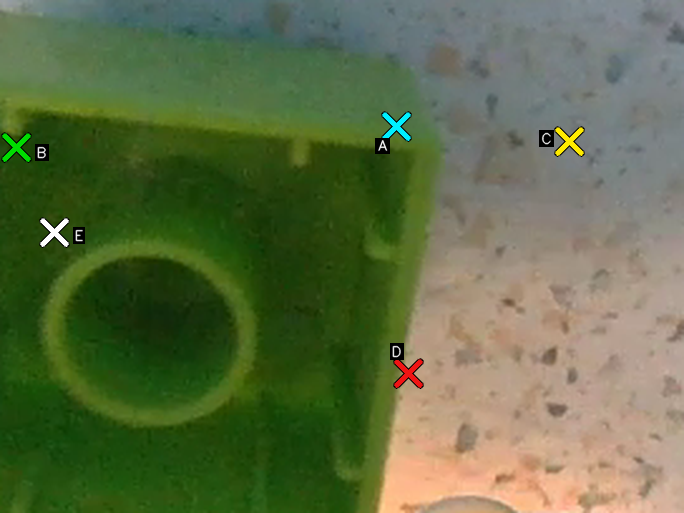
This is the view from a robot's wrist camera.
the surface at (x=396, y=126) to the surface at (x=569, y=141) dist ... 2.9 cm
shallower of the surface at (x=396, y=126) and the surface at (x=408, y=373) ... The surface at (x=396, y=126)
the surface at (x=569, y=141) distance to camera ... 8.1 cm
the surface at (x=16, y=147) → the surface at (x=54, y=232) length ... 0.6 cm
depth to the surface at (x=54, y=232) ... 7.0 cm
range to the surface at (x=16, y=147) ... 6.8 cm
